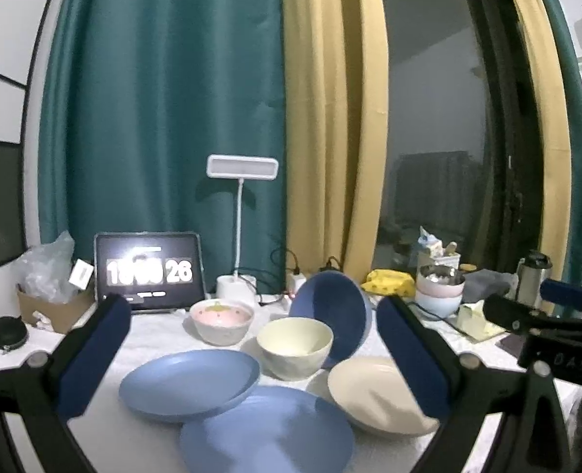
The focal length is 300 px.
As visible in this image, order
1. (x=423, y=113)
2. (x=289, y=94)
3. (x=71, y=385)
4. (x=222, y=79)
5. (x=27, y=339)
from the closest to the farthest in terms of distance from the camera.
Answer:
(x=71, y=385) < (x=27, y=339) < (x=222, y=79) < (x=289, y=94) < (x=423, y=113)

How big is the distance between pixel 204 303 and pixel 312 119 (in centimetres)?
45.9

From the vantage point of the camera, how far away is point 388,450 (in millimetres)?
277

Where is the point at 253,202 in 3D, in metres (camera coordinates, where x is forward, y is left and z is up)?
(0.739, 0.093, 0.086)

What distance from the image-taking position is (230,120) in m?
0.640

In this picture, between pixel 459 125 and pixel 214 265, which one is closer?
pixel 214 265

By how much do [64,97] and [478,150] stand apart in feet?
5.468

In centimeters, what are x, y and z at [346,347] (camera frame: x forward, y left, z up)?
(46.9, -9.6, -18.5)

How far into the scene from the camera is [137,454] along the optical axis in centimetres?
23.4

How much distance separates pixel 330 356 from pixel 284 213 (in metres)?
0.390

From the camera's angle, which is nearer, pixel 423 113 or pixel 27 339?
pixel 27 339

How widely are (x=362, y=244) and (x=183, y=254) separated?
1.467ft

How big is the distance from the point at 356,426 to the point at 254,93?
70.8cm

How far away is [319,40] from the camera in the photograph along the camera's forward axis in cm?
56.9

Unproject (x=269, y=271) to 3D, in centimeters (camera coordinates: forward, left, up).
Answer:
(77.9, 5.4, -9.2)

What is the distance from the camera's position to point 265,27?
623 mm

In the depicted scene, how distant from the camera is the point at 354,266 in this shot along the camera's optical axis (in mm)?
776

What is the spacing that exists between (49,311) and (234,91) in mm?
625

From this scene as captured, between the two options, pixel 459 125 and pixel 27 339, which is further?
pixel 459 125

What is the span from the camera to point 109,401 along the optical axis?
0.994ft

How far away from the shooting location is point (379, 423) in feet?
1.072

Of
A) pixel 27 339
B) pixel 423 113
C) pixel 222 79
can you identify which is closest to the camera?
pixel 27 339

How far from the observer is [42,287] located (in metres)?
0.393
